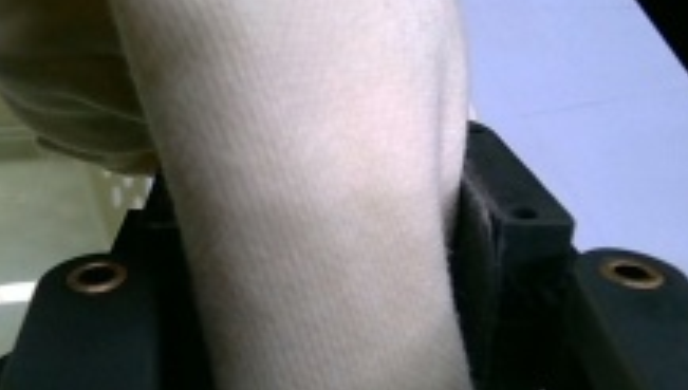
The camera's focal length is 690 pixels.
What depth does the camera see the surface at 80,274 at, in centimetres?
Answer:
7.8cm
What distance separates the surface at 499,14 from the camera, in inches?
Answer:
23.1in
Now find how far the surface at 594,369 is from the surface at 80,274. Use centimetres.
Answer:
5.8cm
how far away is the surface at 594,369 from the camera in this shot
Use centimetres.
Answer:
7.4cm
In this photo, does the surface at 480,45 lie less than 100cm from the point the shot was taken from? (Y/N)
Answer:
Y
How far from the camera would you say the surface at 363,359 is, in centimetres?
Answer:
7.4cm
